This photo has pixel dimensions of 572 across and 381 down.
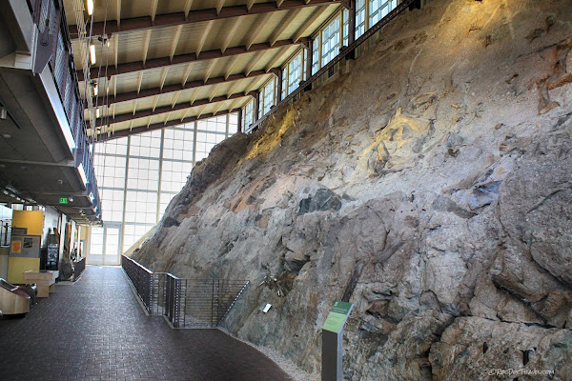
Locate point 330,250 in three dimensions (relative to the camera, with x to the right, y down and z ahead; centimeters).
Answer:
(98, 131, 1009)

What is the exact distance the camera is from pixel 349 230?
9917mm

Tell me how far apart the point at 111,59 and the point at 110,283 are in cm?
1114

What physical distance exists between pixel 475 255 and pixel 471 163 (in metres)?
3.12

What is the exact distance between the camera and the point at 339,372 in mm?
6195

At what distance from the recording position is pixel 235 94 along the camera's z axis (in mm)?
35141

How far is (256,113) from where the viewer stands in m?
34.9

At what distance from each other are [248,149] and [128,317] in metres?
18.4

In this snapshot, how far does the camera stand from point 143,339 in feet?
33.6

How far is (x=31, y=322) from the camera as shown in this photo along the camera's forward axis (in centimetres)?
1190

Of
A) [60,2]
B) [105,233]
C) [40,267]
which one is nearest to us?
[60,2]

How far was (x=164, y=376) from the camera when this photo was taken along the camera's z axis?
7362 millimetres

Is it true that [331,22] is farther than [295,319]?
Yes

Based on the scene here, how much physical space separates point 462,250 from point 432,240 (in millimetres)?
650

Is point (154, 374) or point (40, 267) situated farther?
point (40, 267)

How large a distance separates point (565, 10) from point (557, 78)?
2.24 metres

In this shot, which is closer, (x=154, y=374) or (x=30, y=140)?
(x=154, y=374)

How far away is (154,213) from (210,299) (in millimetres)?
31517

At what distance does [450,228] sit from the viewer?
25.7 ft

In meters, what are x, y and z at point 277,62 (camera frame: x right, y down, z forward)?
(-0.52, -8.20, 29.43)

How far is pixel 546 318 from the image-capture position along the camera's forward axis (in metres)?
5.56

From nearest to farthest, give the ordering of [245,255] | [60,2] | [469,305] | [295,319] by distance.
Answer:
[469,305]
[60,2]
[295,319]
[245,255]

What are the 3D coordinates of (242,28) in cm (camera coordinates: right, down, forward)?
(-214, -803, 2276)
